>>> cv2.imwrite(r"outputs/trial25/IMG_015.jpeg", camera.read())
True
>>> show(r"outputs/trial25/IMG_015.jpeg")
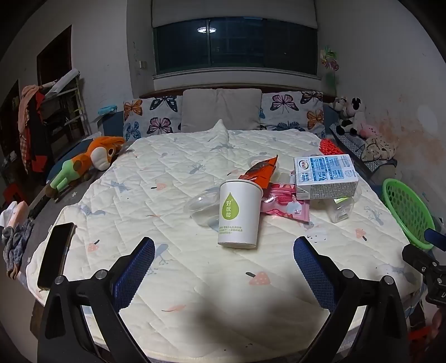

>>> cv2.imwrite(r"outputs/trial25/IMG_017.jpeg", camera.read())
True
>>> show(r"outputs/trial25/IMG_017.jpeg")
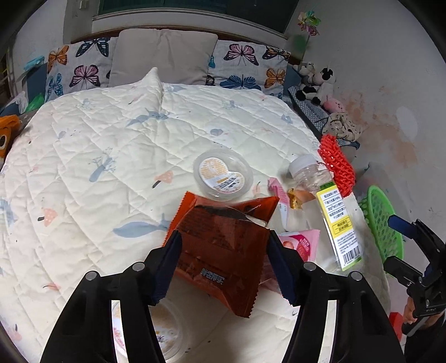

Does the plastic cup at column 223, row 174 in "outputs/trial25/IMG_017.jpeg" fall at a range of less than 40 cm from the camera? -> yes
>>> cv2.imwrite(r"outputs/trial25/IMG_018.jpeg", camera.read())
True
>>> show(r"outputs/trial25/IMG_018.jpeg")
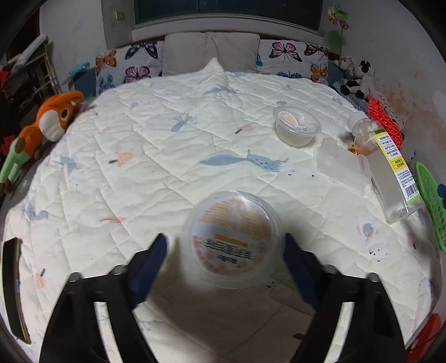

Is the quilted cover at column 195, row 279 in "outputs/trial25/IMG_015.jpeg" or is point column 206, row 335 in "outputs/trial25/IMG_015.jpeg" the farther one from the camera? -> the quilted cover at column 195, row 279 in "outputs/trial25/IMG_015.jpeg"
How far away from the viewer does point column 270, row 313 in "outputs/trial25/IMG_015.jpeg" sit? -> 16.0 cm
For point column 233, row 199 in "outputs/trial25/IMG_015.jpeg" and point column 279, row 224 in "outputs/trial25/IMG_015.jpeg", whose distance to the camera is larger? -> point column 279, row 224 in "outputs/trial25/IMG_015.jpeg"
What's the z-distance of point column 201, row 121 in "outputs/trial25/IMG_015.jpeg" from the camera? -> 114.7 cm
